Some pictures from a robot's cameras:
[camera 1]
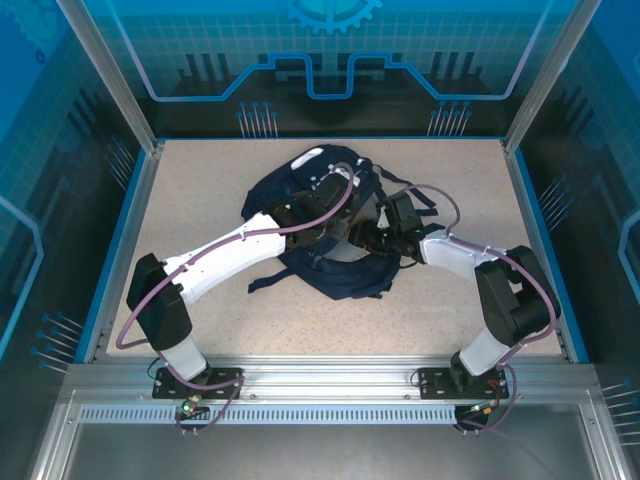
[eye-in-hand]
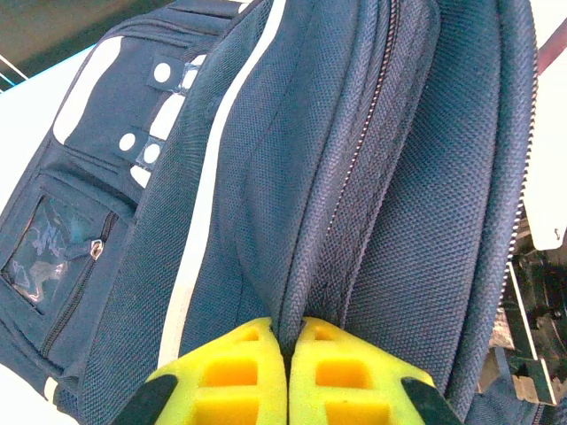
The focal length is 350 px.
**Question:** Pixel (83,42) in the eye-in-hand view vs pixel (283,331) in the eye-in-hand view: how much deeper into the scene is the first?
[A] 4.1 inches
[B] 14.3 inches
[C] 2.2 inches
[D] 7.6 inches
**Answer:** [B]

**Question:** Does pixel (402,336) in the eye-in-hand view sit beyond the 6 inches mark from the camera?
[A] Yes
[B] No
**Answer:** [B]

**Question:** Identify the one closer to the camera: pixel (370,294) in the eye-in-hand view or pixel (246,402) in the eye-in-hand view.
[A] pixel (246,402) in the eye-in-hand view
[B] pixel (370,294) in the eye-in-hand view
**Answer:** [A]

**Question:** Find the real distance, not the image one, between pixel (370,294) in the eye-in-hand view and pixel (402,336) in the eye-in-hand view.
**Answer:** 0.5 inches

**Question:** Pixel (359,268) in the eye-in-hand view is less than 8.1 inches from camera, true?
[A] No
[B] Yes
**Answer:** [B]

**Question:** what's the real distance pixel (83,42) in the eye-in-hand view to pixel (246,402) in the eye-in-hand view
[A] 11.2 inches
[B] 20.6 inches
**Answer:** [B]

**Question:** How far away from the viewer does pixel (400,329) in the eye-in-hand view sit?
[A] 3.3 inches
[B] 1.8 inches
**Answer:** [A]

